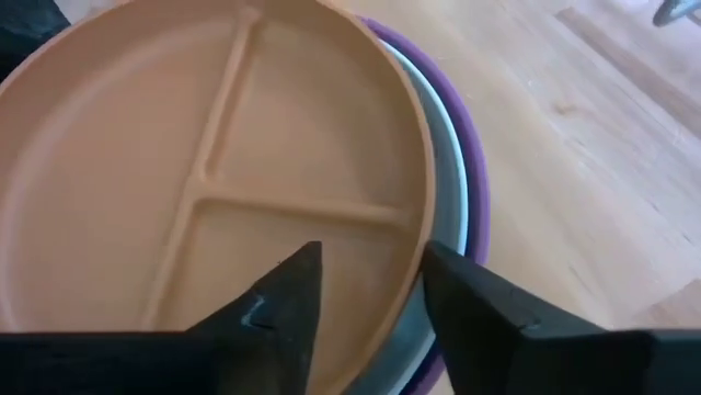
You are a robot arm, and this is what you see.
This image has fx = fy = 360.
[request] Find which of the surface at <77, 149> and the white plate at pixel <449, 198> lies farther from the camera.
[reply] the surface at <77, 149>
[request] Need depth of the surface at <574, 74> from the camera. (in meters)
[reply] 0.178 meters
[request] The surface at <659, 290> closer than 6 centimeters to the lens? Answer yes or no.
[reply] no
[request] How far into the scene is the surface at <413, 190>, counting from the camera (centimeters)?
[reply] 12.7 centimeters
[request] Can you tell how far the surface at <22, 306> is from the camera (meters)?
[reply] 0.141 meters
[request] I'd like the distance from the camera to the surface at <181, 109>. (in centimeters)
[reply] 16.6 centimeters
